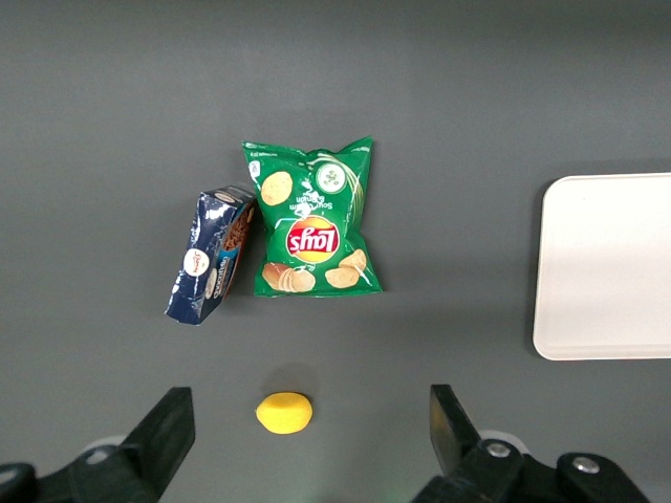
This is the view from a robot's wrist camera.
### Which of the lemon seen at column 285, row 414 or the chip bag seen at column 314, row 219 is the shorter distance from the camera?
Measured from the camera, the closer of the lemon seen at column 285, row 414 and the chip bag seen at column 314, row 219 is the chip bag.

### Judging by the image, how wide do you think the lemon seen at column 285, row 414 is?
For the lemon seen at column 285, row 414, the width is 5.9 cm.

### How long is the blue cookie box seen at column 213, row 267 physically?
Along its longest axis, the blue cookie box seen at column 213, row 267 measures 17.1 cm.

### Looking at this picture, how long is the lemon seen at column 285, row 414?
End to end, the lemon seen at column 285, row 414 spans about 8.3 cm.

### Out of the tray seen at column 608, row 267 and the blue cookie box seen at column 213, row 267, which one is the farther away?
Looking at the tray seen at column 608, row 267 and the blue cookie box seen at column 213, row 267, the one further back is the tray.

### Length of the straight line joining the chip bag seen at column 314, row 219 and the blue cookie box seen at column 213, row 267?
A straight line from the chip bag seen at column 314, row 219 to the blue cookie box seen at column 213, row 267 would be 12.9 cm long.

